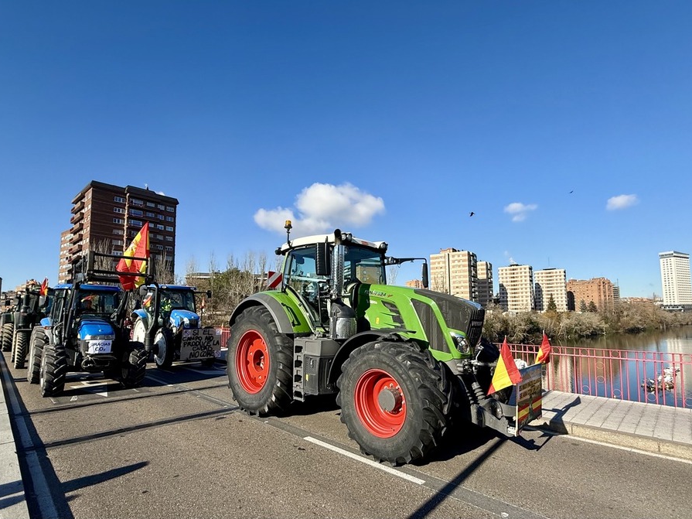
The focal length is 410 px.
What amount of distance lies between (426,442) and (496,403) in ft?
2.86

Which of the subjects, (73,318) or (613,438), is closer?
(613,438)

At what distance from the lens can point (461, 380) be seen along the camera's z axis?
4.40m

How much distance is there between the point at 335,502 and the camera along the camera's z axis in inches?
134

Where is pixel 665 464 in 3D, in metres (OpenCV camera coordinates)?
(3.46, 2.23, 4.47)

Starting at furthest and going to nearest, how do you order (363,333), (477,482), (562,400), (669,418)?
(562,400) → (669,418) → (363,333) → (477,482)

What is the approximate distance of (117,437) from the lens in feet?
16.6

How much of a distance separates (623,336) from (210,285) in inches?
1543

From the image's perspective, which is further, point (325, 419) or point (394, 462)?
point (325, 419)

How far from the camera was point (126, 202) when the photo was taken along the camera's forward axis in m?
72.4

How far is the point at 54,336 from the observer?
8.16m

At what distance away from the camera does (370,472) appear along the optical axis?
4011mm

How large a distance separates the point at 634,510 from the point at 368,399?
250 centimetres

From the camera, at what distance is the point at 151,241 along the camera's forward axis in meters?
72.0

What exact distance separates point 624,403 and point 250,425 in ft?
19.9

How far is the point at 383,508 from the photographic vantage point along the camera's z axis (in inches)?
130

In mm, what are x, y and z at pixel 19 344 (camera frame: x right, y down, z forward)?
(-9447, 2472, 11565)

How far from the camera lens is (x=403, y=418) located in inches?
169

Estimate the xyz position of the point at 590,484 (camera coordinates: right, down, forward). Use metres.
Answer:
(2.29, 2.12, 3.86)

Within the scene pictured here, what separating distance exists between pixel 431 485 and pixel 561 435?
2.78 metres

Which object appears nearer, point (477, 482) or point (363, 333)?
point (477, 482)

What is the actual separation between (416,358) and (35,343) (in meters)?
8.58

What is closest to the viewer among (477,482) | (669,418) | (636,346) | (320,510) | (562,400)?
(320,510)
